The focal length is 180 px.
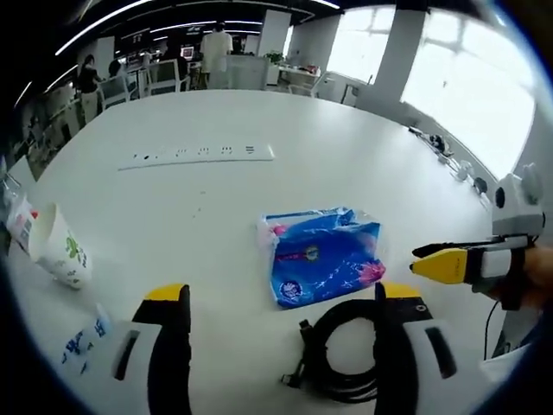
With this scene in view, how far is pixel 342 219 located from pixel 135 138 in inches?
18.26

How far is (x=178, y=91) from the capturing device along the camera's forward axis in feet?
5.68

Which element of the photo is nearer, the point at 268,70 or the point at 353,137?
the point at 353,137

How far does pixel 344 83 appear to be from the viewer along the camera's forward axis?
2.74 metres

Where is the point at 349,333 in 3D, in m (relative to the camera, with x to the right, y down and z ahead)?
(0.065, 0.123, 0.136)

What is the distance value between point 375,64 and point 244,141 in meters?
3.22

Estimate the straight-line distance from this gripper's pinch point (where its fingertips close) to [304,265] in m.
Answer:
0.06

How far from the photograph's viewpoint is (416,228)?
0.849 ft

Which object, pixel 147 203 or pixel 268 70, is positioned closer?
pixel 147 203

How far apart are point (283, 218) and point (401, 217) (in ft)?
0.70

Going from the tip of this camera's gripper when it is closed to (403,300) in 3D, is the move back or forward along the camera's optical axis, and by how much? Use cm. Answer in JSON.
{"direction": "back", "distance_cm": 4.8}

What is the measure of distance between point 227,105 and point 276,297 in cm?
55.4

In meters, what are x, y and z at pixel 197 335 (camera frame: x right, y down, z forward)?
(-0.072, 0.111, 0.114)

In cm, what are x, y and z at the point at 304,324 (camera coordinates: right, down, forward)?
(1.8, 9.4, 12.2)

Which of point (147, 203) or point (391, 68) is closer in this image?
point (147, 203)

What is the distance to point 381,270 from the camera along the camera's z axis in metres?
0.17

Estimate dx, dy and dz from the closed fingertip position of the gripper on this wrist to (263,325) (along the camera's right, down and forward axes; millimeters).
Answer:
(-14, 54, 9)

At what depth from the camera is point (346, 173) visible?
12.91 inches

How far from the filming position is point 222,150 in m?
0.30

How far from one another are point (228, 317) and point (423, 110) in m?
2.65

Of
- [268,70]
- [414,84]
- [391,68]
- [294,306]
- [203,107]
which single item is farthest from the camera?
[391,68]

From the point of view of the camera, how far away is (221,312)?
134mm

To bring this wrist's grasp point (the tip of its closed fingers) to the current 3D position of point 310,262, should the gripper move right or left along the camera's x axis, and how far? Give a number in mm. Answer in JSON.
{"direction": "right", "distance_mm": 31}

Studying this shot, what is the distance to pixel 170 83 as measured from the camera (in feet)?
5.29

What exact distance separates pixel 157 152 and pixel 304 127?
1.178ft

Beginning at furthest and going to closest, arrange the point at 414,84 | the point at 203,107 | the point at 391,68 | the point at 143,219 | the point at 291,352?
1. the point at 391,68
2. the point at 414,84
3. the point at 203,107
4. the point at 143,219
5. the point at 291,352

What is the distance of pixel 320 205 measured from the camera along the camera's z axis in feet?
0.83
